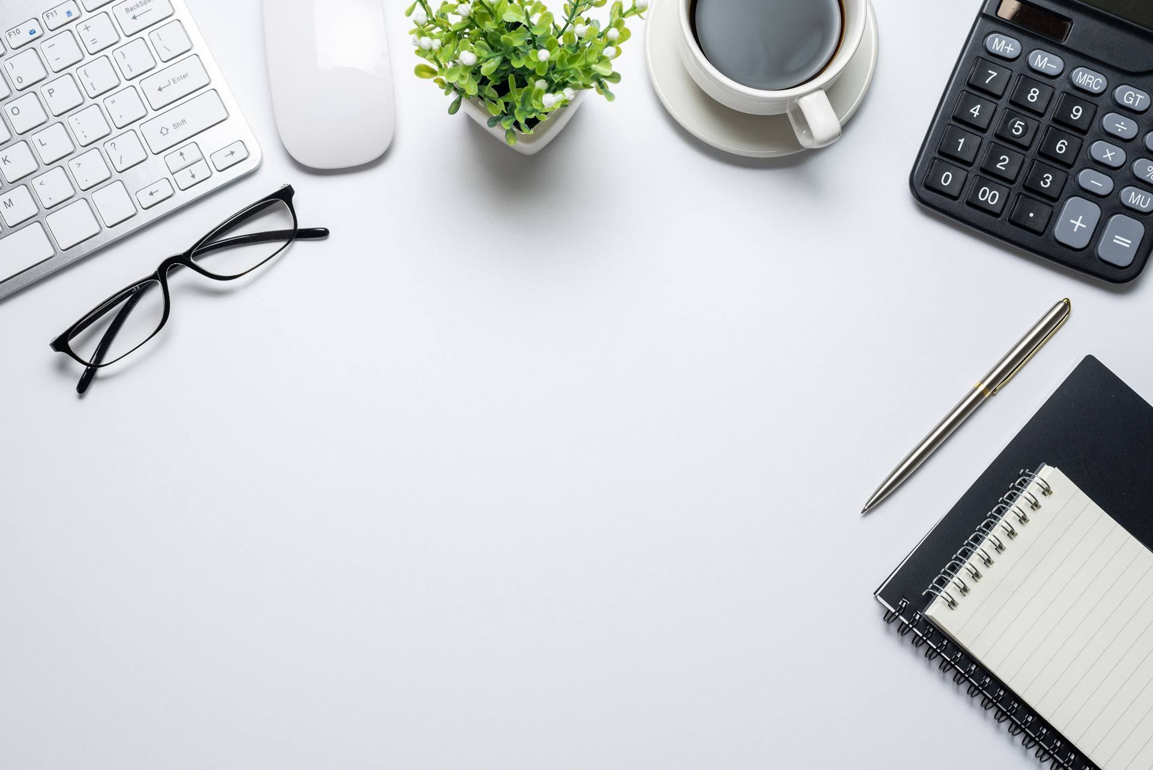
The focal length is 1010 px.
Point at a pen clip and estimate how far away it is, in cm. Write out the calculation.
Location: (1031, 355)
Edge pixels: (992, 394), (1070, 313)
Apparent size = √((1070 - 992)² + (394 - 313)²) = 112 px
Actual size ≈ 5.2 cm
Distance from the camera = focal length · actual size / apparent size = 1010 · 5.2 / 112 = 46.9 cm
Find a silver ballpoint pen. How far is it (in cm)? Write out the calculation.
Location: (977, 399)
Edge pixels: (862, 512), (1071, 304)
Apparent size = √((1071 - 862)² + (512 - 304)²) = 295 px
Actual size ≈ 13.5 cm
Distance from the camera = focal length · actual size / apparent size = 1010 · 13.5 / 295 = 46.2 cm
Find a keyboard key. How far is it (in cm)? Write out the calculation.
Location: (184, 122)
Edge pixels: (145, 141), (223, 103)
Apparent size = √((223 - 145)² + (141 - 103)²) = 87 px
Actual size ≈ 3.9 cm
Distance from the camera = focal length · actual size / apparent size = 1010 · 3.9 / 87 = 45.3 cm
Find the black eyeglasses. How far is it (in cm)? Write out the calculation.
Location: (202, 258)
Edge pixels: (71, 355), (294, 208)
Apparent size = √((294 - 71)² + (355 - 208)²) = 267 px
Actual size ≈ 12.4 cm
Distance from the camera = focal length · actual size / apparent size = 1010 · 12.4 / 267 = 46.9 cm
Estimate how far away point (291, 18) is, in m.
0.447
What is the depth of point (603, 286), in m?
0.465
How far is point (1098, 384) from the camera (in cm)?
46.0
